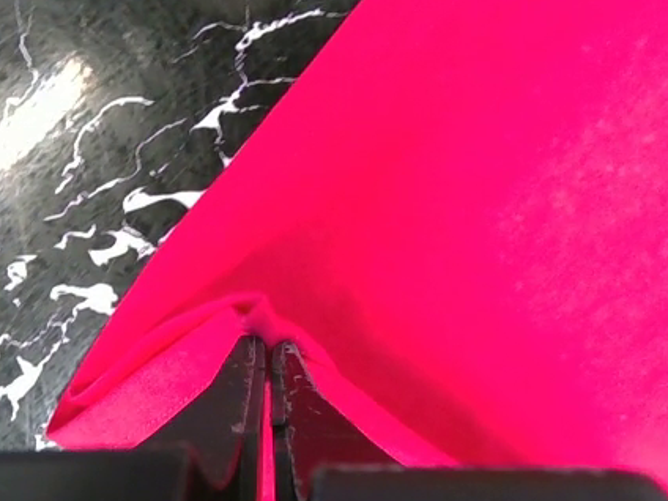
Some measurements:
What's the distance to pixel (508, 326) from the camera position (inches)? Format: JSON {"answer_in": 8.9}
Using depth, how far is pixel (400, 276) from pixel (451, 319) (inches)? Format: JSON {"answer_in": 1.0}
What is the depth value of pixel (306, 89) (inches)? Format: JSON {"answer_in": 7.6}
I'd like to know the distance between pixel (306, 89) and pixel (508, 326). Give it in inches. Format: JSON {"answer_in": 4.4}
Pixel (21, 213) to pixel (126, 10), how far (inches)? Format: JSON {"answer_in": 2.7}
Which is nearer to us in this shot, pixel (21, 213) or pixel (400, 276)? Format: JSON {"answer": "pixel (21, 213)"}
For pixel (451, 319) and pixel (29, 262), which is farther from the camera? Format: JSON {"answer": "pixel (451, 319)"}
